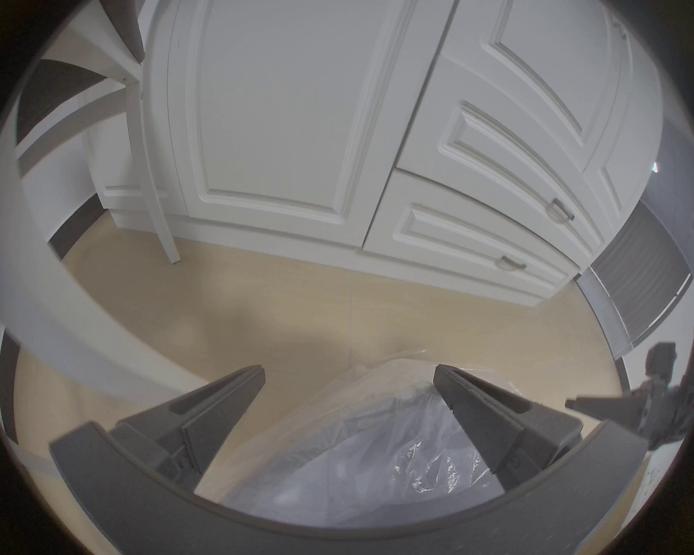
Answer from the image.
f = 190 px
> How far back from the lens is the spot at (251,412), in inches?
About 9.0 inches
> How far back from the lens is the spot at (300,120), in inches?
About 8.5 inches
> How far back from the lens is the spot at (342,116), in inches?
About 8.3 inches
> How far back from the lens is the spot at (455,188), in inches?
About 10.8 inches
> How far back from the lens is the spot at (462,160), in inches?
About 9.4 inches
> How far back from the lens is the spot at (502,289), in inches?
About 19.3 inches
